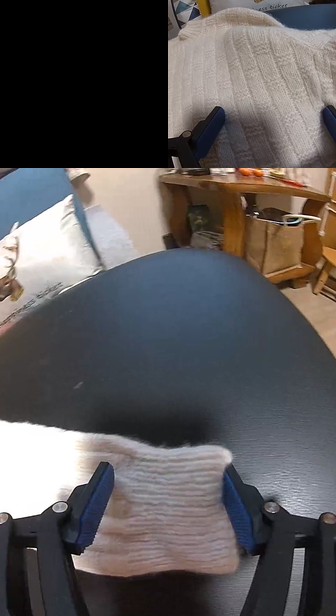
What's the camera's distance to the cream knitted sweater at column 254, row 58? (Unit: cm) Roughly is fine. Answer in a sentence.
It's about 13cm away.
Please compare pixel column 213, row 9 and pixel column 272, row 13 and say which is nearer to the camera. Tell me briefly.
Closer: pixel column 272, row 13
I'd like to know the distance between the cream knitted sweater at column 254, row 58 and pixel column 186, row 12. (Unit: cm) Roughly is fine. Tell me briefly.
Just about 61cm.
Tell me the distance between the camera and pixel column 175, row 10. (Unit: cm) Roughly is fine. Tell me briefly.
Approximately 48cm.
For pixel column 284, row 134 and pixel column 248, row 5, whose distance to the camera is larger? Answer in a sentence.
Pixel column 248, row 5 is farther.
